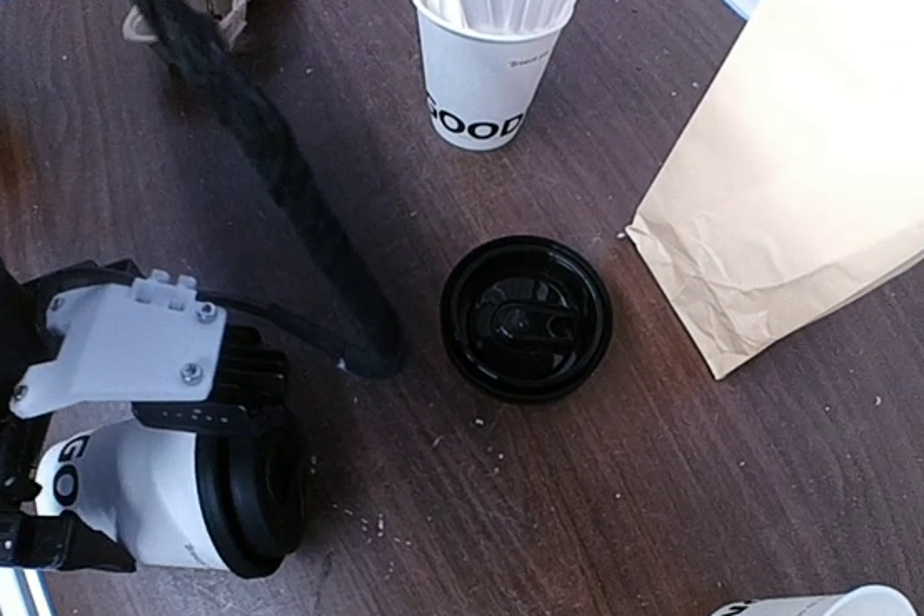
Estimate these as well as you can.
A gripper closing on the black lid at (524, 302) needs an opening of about 9 centimeters.
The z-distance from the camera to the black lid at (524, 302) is 30 centimeters.
